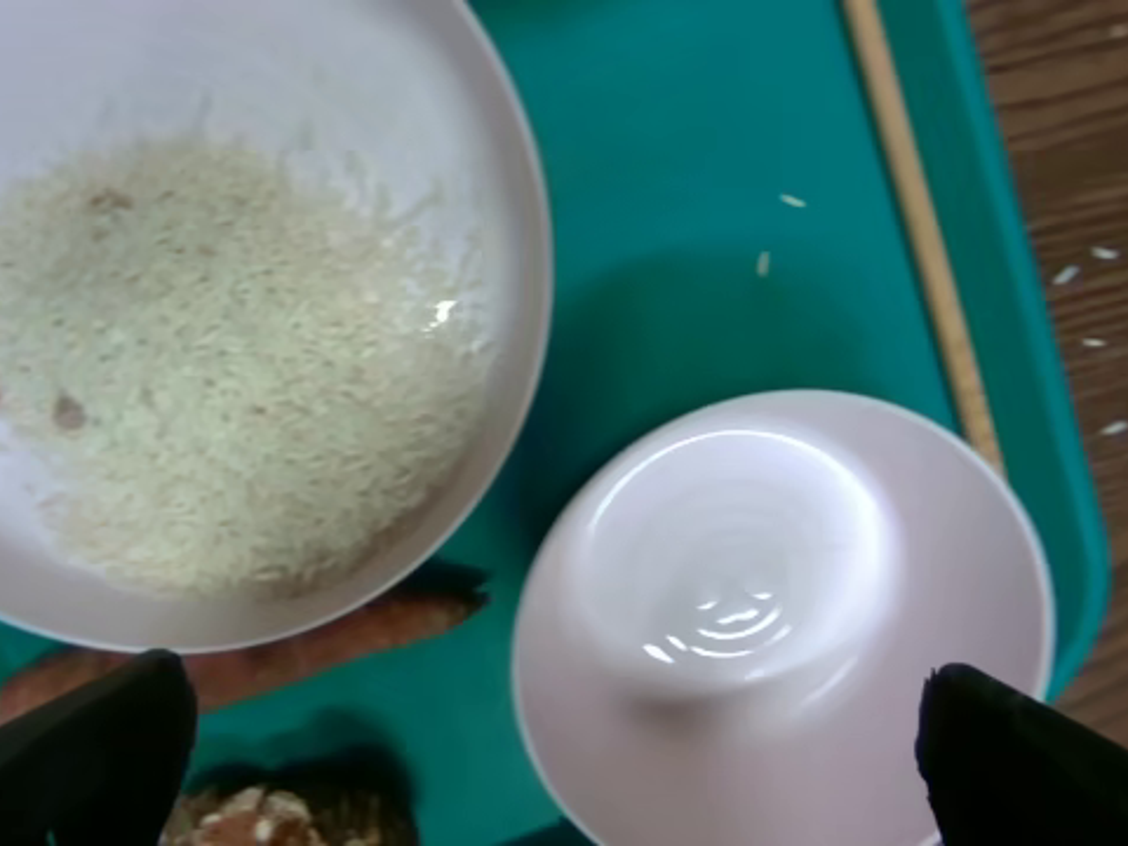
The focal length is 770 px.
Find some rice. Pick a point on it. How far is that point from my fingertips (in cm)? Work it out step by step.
Where the fingertips would meet: pixel (551, 694), depth: about 9.5 cm
Rice: pixel (219, 327), depth: about 19.2 cm
Forward = object depth - fingertip depth = 19.2 - 9.5 = 9.7 cm
Right of the fingertips: about -8.5 cm
Down from the fingertips: about -5.8 cm
Distance = sqrt(forward^2 + right^2 + down^2) = sqrt(9.7^2 + (-8.5)^2 + (-5.8)^2) = 14.1 cm
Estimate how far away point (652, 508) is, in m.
0.202
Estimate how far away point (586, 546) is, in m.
0.198
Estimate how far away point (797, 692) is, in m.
0.214
